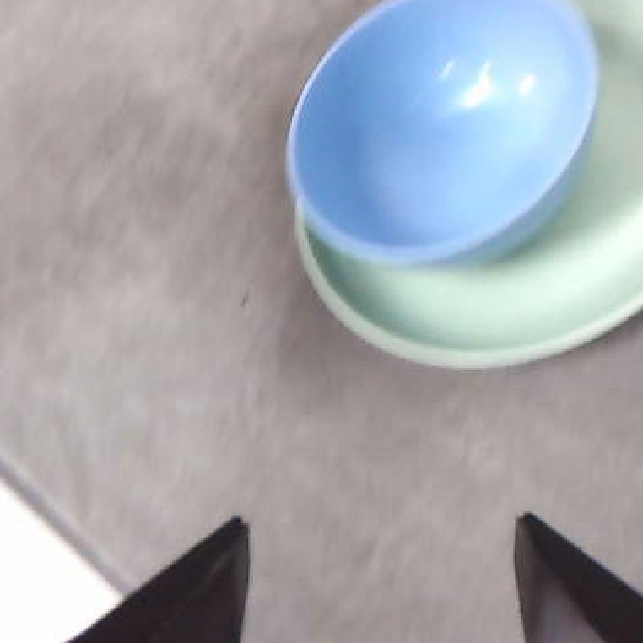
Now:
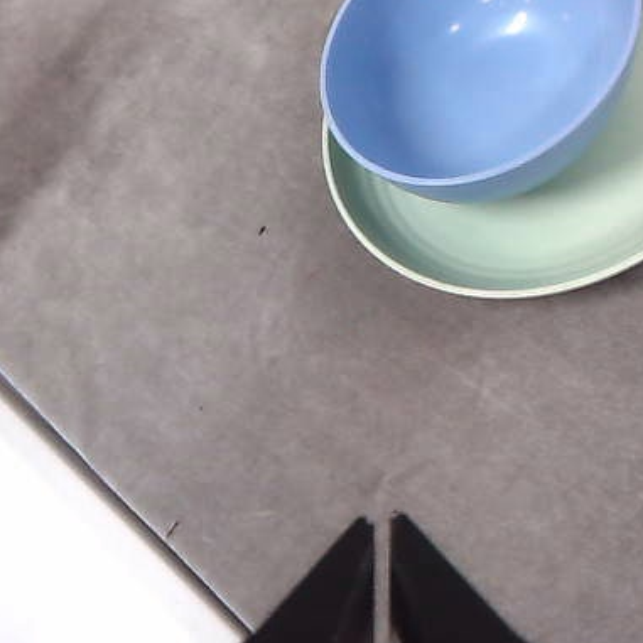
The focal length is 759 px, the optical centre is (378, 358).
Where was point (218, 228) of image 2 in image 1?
[202, 300]
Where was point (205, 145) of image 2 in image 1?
[186, 219]
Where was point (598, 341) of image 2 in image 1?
[584, 398]
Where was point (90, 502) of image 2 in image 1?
[83, 585]
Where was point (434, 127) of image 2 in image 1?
[409, 192]
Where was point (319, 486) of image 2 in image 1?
[313, 559]
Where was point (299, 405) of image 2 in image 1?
[289, 476]
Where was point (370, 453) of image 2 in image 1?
[363, 522]
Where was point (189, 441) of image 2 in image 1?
[181, 518]
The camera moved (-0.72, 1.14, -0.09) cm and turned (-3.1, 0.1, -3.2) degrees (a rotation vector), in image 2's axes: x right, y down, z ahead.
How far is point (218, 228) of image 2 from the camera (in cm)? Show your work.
In image 1: (202, 300)
Lens distortion: small
With the camera's turn undone = (202, 300) rotated by (3.1, -0.1, 3.2) degrees = (204, 249)
Parallax in y = 249 − 228 = 21 px
Pixels from centre = 249 − 358 = -109 px
Depth = (focal length × move down − pixels from centre × move ahead) ÷ parallax = (759 × 1.14 − (-109) × (-0.09)) ÷ 21 = (865.26 − 9.81) ÷ 21 = 855.45 ÷ 21 = 40.7 cm
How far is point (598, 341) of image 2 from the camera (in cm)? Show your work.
In image 1: (584, 398)
Lens distortion: small
With the camera's turn undone = (584, 398) rotated by (3.1, -0.1, 3.2) degrees = (581, 368)
Parallax in y = 368 − 341 = 27 px
Pixels from centre = 368 − 358 = 10 px
Depth = (focal length × move down − pixels from centre × move ahead) ÷ parallax = (759 × 1.14 − 10 × (-0.09)) ÷ 27 = (865.26 − (-0.9)) ÷ 27 = 866.16 ÷ 27 = 32.1 cm
